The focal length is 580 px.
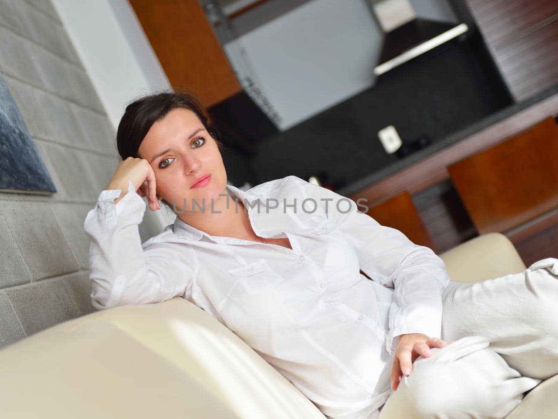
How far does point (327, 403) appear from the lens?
4.29ft

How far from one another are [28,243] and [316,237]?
80 cm

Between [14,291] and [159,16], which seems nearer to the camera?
[14,291]

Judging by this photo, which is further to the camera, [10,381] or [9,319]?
[9,319]

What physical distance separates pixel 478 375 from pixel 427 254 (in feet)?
1.68

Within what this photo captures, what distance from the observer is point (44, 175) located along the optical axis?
185cm

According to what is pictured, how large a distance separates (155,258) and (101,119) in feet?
5.05

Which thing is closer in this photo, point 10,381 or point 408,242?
point 10,381

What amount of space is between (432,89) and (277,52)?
147 cm

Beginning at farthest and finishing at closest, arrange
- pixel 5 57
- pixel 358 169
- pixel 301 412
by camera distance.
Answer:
pixel 358 169
pixel 5 57
pixel 301 412

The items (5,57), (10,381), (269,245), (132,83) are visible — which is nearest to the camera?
(10,381)

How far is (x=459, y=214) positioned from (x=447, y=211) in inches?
2.7

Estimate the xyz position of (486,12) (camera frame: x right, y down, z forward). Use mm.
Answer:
(1564, -1480, 4380)

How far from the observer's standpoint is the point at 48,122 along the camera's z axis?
2.10m

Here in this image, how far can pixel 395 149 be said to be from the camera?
17.1ft

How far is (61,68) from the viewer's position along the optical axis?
2407mm

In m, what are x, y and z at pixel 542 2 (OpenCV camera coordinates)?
(1.96, -1.54, 4.33)

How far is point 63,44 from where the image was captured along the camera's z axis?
8.43 ft

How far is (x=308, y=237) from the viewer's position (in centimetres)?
147

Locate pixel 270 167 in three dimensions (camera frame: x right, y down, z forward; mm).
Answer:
(-77, -391, 5383)

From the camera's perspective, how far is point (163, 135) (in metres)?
1.48

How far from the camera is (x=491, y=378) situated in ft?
3.39

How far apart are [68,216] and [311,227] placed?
3.04 feet
